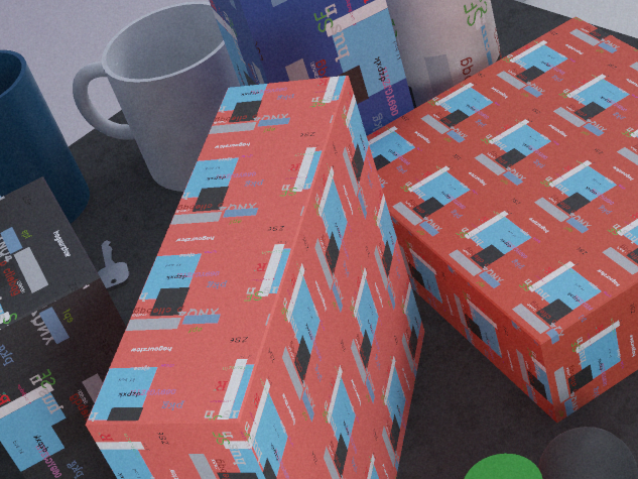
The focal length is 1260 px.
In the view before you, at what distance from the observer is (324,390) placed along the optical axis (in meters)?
0.501

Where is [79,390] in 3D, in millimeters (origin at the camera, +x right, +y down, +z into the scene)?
(-103, 65, 539)

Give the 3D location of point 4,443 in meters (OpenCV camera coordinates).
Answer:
(-0.134, 0.087, 0.536)

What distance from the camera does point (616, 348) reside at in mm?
586

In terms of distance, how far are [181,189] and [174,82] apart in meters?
0.084

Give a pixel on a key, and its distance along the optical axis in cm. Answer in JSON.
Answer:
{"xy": [113, 270], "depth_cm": 76.5}

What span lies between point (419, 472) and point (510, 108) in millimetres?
216

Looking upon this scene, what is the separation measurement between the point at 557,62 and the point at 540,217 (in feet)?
0.434

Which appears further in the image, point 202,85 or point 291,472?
point 202,85

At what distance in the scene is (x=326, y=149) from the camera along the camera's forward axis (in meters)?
0.521

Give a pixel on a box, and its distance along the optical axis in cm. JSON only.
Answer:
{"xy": [35, 356], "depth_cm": 52.1}

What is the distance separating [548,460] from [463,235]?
136mm

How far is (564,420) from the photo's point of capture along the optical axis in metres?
0.593

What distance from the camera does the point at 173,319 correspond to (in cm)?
46.4

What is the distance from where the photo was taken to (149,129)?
784 mm

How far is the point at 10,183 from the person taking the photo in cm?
78.4

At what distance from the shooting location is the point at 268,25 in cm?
65.0
